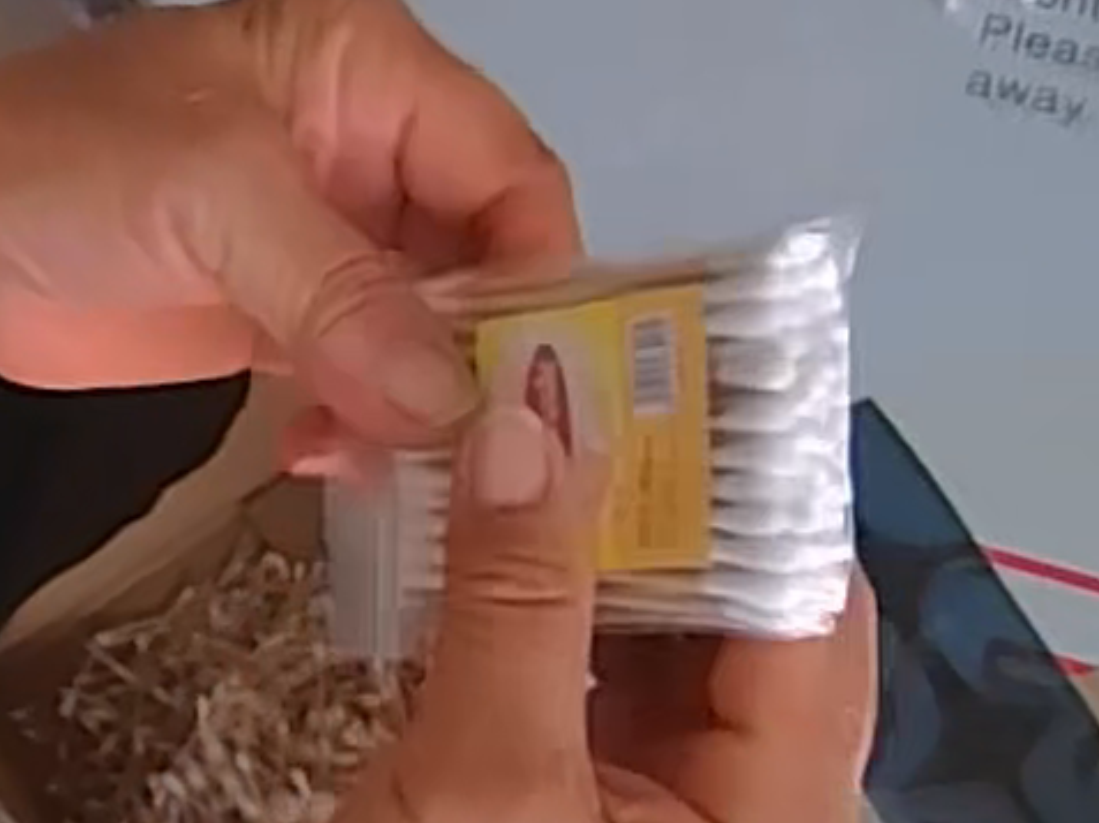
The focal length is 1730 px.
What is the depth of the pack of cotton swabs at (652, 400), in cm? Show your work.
Opposite edges: (323, 495), (852, 495)
Actual span ≈ 8.0 cm
Span in pixels = 852 - 323 = 529 px
Distance from the camera = focal length × actual span / span in pixels = 1730 × 8.0 / 529 = 26.2 cm
